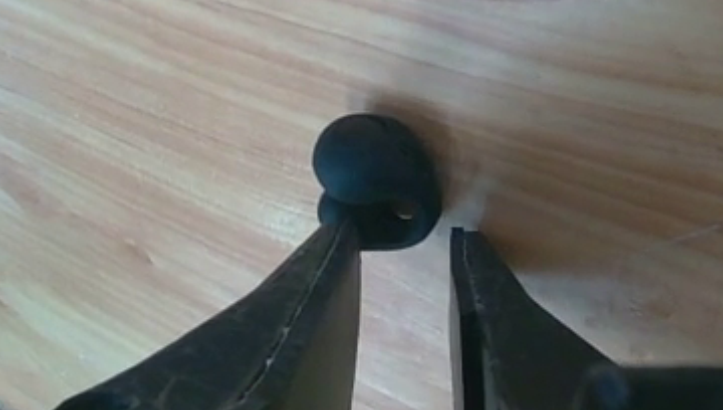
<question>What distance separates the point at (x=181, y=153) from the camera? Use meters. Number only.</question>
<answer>0.192</answer>
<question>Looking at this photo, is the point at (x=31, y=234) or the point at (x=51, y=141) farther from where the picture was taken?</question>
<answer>point at (x=31, y=234)</answer>
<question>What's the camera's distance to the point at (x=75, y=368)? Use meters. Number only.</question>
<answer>0.299</answer>
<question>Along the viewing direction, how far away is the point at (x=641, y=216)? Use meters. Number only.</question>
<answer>0.125</answer>
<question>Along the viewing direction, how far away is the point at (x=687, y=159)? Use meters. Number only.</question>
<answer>0.115</answer>
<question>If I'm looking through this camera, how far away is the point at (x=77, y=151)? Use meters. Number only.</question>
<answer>0.221</answer>
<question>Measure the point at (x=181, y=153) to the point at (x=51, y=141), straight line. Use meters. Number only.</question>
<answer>0.053</answer>
